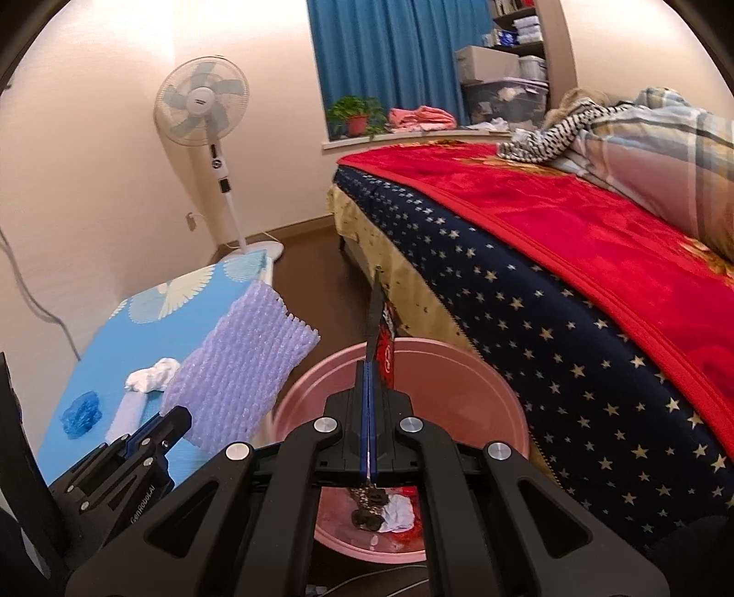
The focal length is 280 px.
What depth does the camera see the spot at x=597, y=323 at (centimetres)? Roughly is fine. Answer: Roughly 15 centimetres.
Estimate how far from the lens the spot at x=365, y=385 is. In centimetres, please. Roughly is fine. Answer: Roughly 10 centimetres from the viewpoint.
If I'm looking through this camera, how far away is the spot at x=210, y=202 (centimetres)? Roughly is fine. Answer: It's 135 centimetres away.
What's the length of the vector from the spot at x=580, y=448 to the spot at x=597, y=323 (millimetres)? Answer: Just about 100 millimetres.
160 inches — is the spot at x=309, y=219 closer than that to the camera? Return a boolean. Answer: true
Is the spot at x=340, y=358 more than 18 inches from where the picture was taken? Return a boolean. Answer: false
